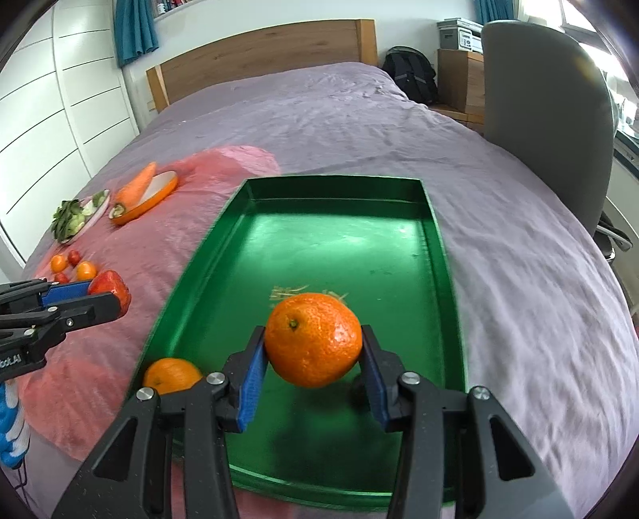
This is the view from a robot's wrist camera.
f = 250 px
- Is the distance from the camera to the spot at (204,393) smaller than the distance from the camera to the glossy green tray at (433,239)? Yes or no?
- Yes
- Of the two, the spot at (450,331) and the mauve bedspread at (519,279), which one is farther back?
- The mauve bedspread at (519,279)
- How far is the spot at (307,64) from where the picture was taken? No need to be exact. Write numbers in words.
- One hundred thirteen centimetres
- How far away from the viewer does the spot at (221,132) sit? No need to be exact. Write numbers in words.
- Sixty-two centimetres
- How far is the spot at (406,285) from me, looking through this camera? No need to be exact. Write numbers in words.
- Twenty centimetres
- What's nearer the camera in this picture, the spot at (431,84) or the spot at (109,302)?
- The spot at (109,302)
